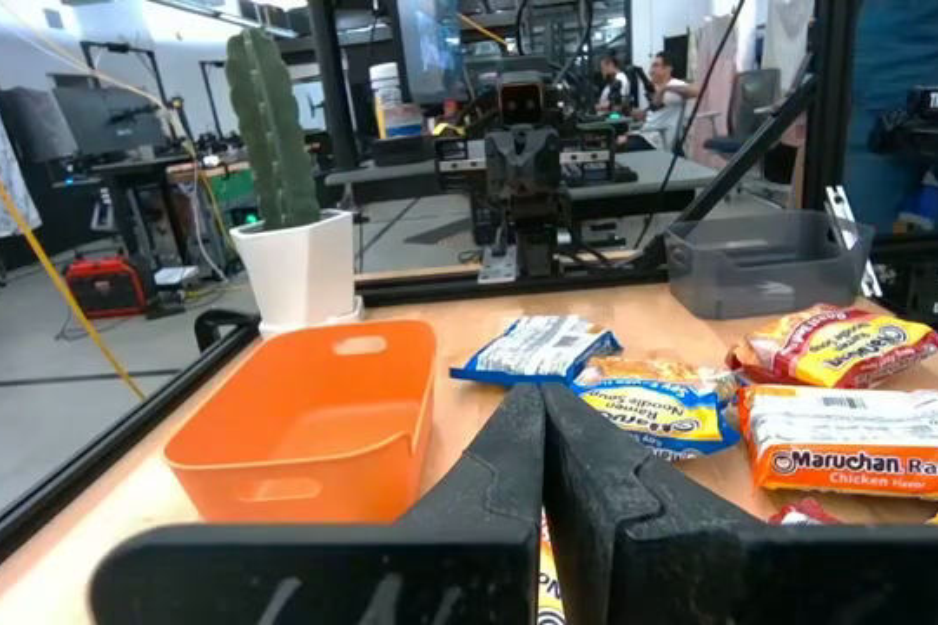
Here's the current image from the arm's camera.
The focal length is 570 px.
In the picture, would the orange packet at [893, 443] be moved right or left to get to the blue Maruchan soy sauce packet at [660, 410]?
=> Left
Is the orange bin at [287, 433] found to the left or right of the blue Maruchan soy sauce packet at [660, 410] in this wrist-cam image?
=> Left
Versus the orange packet at [893, 443], is the orange bin at [287, 433] closer or farther in camera depth?
=> Farther
